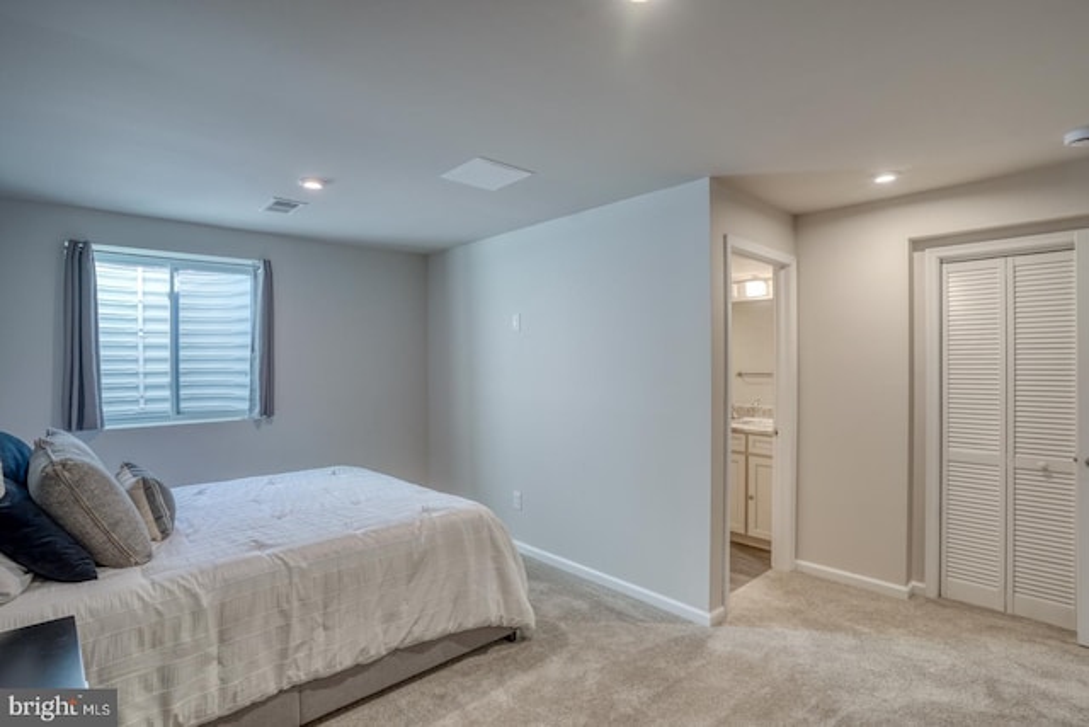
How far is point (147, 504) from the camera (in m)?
2.424
